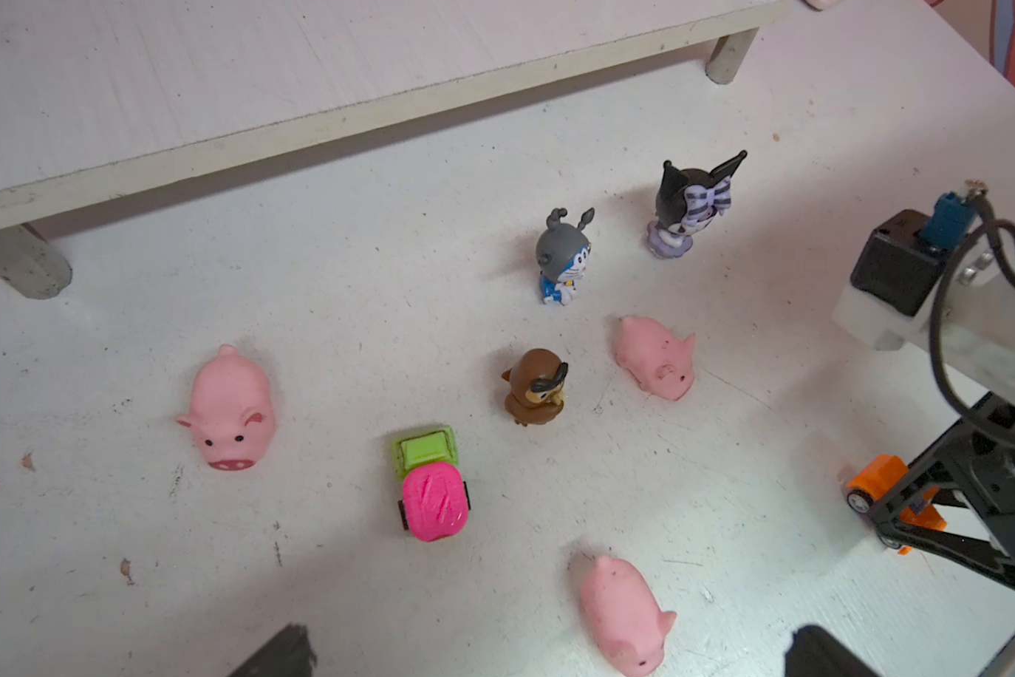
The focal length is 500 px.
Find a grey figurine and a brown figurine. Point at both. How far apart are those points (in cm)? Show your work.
Grey figurine: at (562, 247), depth ~ 25.7 cm
Brown figurine: at (538, 376), depth ~ 22.3 cm
Gap across the image ~ 6.4 cm
Depth gap = 25.7 - 22.3 = 3.4 cm
Straight-line distance = sqrt(gap across the image**2 + depth gap**2) = sqrt(6.4**2 + 3.4**2) = 7.2 cm
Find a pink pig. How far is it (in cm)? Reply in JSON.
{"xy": [232, 413], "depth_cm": 20.9}
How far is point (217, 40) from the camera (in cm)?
23.3
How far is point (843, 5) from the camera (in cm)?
49.2
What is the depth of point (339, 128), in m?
0.24
